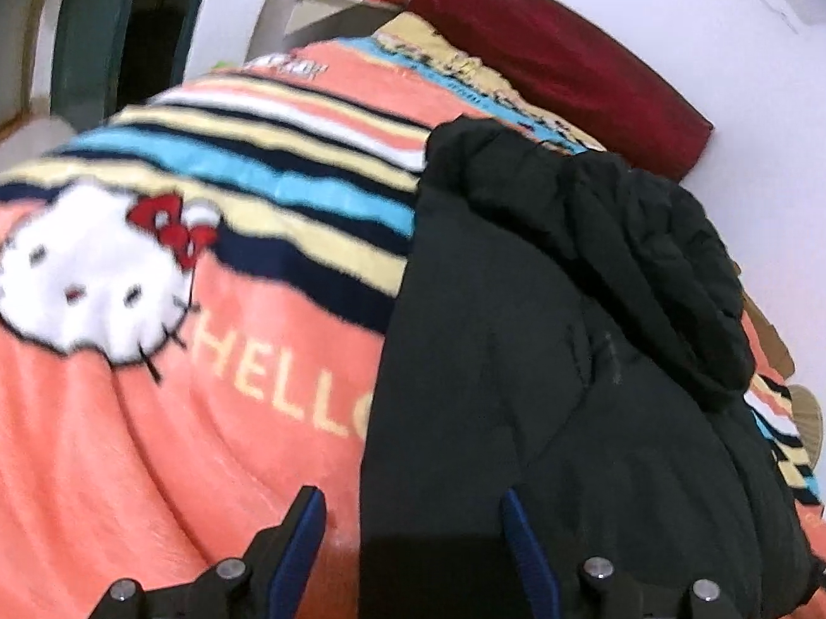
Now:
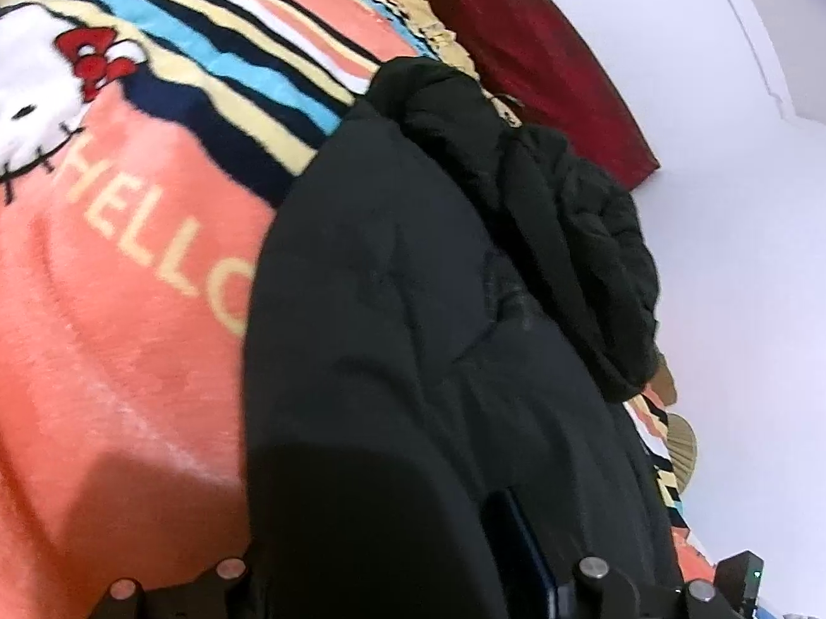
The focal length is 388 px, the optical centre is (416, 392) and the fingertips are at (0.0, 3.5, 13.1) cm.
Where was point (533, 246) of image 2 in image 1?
[613, 287]
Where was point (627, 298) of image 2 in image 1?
[708, 314]
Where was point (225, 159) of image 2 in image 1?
[332, 304]
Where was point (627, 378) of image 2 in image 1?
[726, 386]
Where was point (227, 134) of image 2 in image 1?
[325, 277]
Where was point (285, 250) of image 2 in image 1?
[397, 373]
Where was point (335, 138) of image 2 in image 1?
[417, 241]
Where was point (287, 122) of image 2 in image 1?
[368, 237]
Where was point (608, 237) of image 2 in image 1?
[681, 258]
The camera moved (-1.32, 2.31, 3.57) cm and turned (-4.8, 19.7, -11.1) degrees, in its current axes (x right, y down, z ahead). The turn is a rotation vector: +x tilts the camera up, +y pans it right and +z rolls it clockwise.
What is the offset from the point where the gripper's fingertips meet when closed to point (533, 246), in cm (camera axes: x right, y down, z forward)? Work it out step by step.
Same point in image 1: (613, 287)
Lens distortion: too large to triangulate
Depth ≈ 25.5 cm
Right of the camera ≈ 8.3 cm
Down from the camera ≈ -10.4 cm
Offset = (right, down, depth) - fingertips = (8.3, -10.4, 25.5) - (0.0, 3.5, 13.1) = (8.3, -13.9, 12.4) cm
If I closed now, would that point be between the fingertips? no
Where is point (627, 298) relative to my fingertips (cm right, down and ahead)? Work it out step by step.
Same point in image 1: (708, 314)
Lens distortion: too large to triangulate
Depth ≈ 26.4 cm
Right of the camera ≈ 16.4 cm
Down from the camera ≈ -7.3 cm
Offset = (right, down, depth) - fingertips = (16.4, -7.3, 26.4) - (0.0, 3.5, 13.1) = (16.4, -10.8, 13.3) cm
If I closed now, would that point be between the fingertips? no
